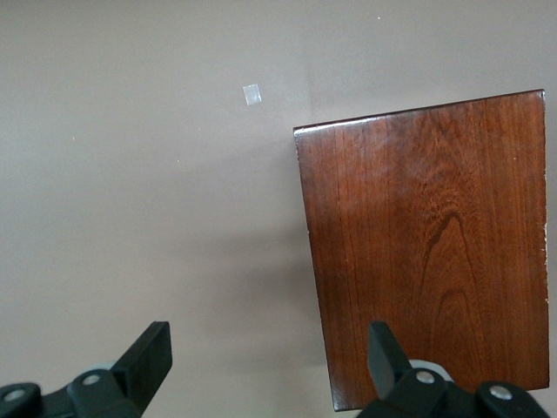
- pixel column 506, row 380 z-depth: 15.6 inches.
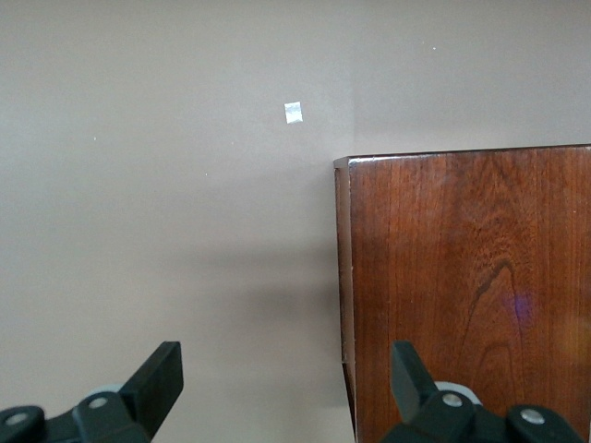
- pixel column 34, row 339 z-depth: 24.2 inches.
